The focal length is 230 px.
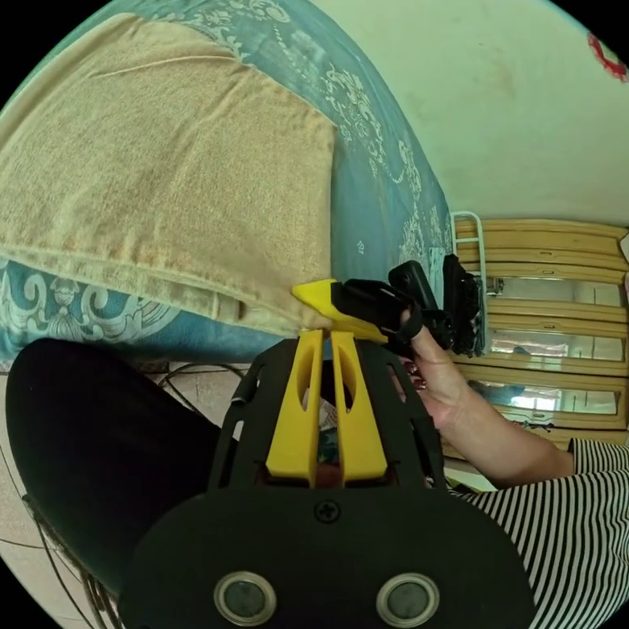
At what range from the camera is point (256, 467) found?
0.190ft

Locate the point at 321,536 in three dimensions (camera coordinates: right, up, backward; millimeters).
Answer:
(1, -51, -36)

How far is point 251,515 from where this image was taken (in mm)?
41

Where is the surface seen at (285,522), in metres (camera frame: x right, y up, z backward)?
(-0.008, -0.050, -0.039)

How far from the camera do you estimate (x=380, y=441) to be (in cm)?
6.5

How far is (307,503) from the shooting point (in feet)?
0.143

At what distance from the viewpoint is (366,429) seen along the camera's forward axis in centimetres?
6.9

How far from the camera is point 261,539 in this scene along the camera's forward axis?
1.38 inches

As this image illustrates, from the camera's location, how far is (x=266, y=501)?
44mm

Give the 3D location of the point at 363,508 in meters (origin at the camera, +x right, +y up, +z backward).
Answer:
(0.011, -0.047, -0.041)

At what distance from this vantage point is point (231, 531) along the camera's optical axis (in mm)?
36

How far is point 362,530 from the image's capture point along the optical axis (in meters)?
0.036
